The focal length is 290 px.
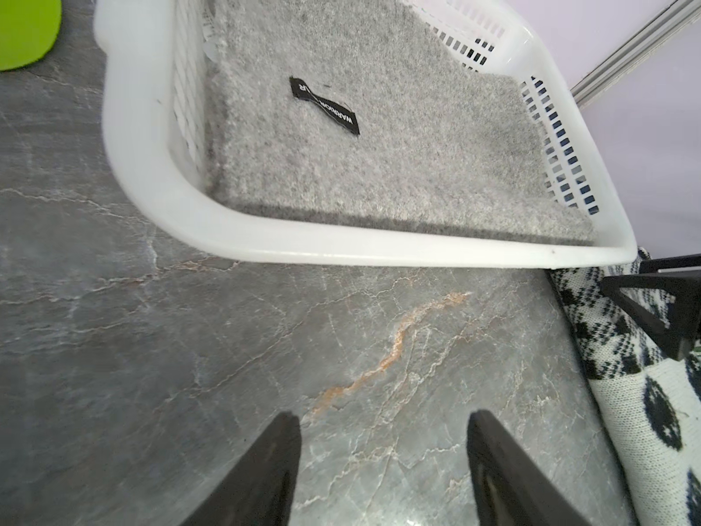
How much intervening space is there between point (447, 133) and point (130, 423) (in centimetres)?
27.6

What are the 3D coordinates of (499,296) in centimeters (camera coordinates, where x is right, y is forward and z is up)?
(15.3, 28.8, -3.2)

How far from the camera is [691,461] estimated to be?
0.861 feet

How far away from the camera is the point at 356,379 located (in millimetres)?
197

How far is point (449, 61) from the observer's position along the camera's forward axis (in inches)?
10.90

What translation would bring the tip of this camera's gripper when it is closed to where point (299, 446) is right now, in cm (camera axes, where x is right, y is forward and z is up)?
(-2.6, 0.4, -0.7)

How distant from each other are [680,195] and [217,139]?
770 mm

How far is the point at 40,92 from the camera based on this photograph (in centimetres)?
17.7

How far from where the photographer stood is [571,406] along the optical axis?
0.280 metres

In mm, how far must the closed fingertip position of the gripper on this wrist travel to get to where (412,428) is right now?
126

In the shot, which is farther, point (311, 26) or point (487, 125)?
point (487, 125)

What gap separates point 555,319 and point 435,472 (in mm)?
227

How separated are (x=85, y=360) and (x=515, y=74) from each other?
416 millimetres

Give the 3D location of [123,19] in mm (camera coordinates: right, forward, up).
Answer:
(-69, 97, 70)

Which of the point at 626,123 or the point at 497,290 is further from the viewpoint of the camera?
the point at 626,123

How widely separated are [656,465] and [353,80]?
0.415 meters

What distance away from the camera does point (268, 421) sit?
16.8cm

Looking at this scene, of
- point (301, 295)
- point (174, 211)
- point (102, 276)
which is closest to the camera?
point (174, 211)

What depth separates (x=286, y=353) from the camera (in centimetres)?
18.4

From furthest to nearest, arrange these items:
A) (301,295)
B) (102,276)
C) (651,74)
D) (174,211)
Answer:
(651,74)
(301,295)
(102,276)
(174,211)

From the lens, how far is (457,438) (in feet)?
0.701

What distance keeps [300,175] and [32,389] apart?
5.54 inches

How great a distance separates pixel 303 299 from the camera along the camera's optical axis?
20.0 centimetres

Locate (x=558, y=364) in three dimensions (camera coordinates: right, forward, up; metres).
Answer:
(0.222, 0.294, -0.101)

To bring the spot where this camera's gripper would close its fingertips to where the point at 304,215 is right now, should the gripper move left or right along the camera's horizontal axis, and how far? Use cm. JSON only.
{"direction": "left", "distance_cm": 3.0}

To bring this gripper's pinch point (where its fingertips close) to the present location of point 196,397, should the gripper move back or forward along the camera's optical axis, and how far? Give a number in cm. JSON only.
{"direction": "forward", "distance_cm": 6.4}
